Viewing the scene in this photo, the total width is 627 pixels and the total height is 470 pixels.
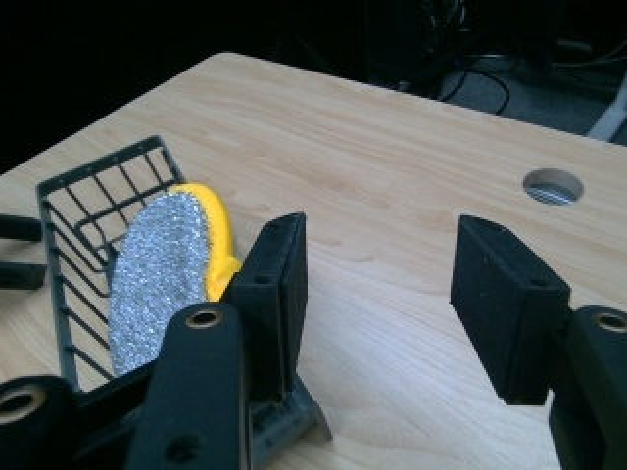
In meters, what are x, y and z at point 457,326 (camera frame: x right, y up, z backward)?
(0.099, -0.062, -0.285)

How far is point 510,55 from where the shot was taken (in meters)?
1.795

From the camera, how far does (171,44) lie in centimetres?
107.6

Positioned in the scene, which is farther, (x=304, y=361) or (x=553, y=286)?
(x=304, y=361)

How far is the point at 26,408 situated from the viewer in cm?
5.8

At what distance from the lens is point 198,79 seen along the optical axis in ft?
2.087

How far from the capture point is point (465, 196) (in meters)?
0.369

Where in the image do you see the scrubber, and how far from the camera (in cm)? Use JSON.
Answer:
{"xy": [161, 273], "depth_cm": 21.6}

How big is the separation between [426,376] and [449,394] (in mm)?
18

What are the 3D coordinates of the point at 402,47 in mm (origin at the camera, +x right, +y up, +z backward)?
(307, 641, -1434)

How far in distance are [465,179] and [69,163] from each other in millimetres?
458

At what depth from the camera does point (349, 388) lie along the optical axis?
270 millimetres

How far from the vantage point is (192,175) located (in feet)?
1.534

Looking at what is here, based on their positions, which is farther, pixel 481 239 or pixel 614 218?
pixel 614 218

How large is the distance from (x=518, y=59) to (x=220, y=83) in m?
1.635

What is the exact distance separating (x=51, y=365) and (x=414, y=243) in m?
0.290

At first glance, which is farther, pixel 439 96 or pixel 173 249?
pixel 439 96

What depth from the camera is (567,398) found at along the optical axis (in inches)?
2.61
